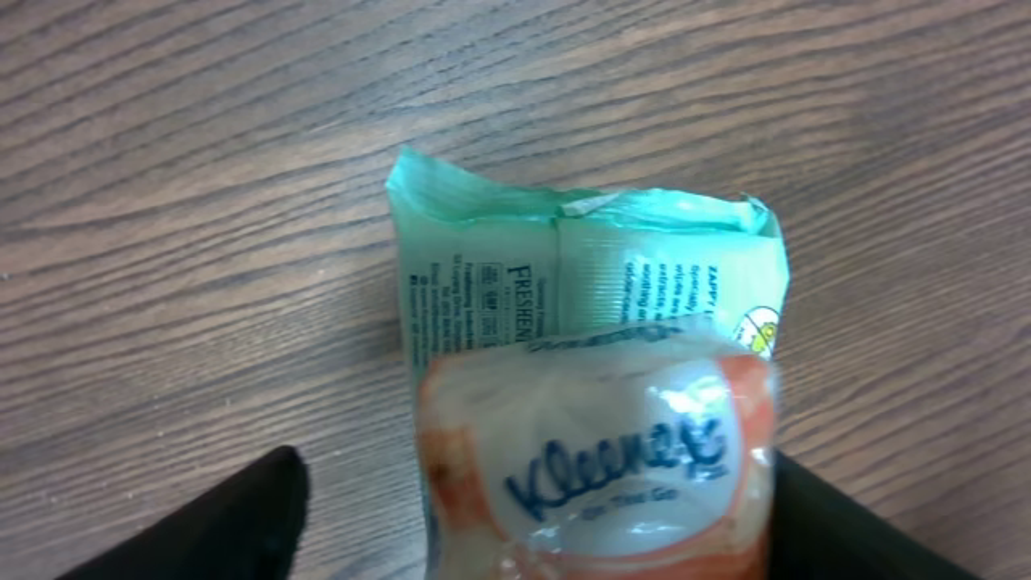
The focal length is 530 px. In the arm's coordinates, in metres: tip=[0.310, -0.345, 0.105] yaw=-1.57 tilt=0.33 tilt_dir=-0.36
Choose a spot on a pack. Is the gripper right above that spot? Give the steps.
Pack: pixel (588, 323)
Where the gripper would land: (511, 476)
Gap right in the picture ~ 0.014 m
Gap up in the picture ~ 0.028 m
Picture right, in the arm's axes = (cos(yaw), sin(yaw)) = (cos(-1.57), sin(-1.57)) = (0.001, -1.000)
Picture up, in the arm's axes = (-sin(yaw), cos(yaw)) = (1.000, 0.001)
Move = gap right * picture right + gap up * picture up = 0.014 * (0.001, -1.000) + 0.028 * (1.000, 0.001) = (0.028, -0.014) m
New position = tip + move = (0.310, -0.345) + (0.028, -0.014) = (0.338, -0.359) m
Distance to move = sqrt(0.028**2 + (-0.014)**2) = 0.031 m
Lined up (within 0.02 m)? 0.031 >= 0.02, so no
